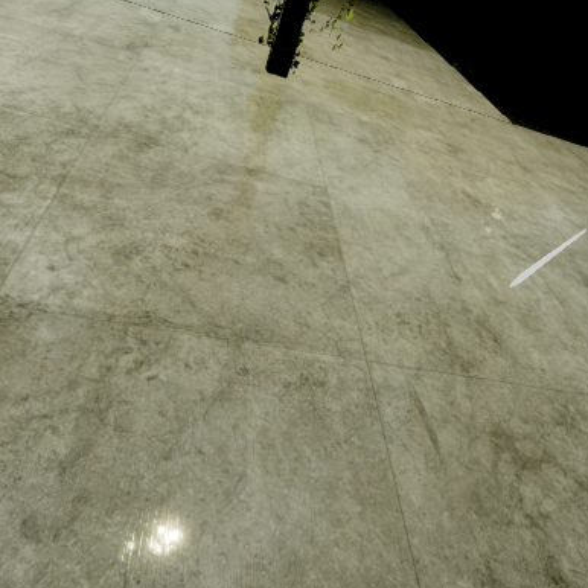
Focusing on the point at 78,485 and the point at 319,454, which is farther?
the point at 319,454

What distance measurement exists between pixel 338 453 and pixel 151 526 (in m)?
0.56

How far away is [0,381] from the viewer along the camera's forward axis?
135 cm

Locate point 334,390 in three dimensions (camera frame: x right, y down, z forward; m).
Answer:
(0.14, 0.32, 1.68)

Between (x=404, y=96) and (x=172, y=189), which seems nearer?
(x=172, y=189)

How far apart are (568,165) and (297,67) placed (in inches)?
111

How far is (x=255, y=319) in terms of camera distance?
1.80m

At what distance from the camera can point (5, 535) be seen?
1109 millimetres

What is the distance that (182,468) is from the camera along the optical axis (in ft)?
4.36

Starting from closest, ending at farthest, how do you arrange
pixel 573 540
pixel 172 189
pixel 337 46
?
pixel 573 540 < pixel 172 189 < pixel 337 46

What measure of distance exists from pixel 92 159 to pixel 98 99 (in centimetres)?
65

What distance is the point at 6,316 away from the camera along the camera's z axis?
149cm

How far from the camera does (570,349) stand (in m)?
2.30

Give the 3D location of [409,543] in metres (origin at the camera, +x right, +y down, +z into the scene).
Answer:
(0.31, 0.66, 1.38)

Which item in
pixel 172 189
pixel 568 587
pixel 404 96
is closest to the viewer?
pixel 568 587

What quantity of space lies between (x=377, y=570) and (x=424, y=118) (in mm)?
3935

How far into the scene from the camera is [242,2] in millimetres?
5473

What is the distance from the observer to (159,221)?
6.70 ft

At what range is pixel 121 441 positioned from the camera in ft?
4.37

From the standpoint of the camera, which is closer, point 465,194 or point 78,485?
point 78,485

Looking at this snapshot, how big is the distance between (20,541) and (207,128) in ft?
7.46

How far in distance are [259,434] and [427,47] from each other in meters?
7.23

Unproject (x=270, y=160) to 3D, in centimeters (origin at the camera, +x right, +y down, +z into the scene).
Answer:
(-13, -78, 276)
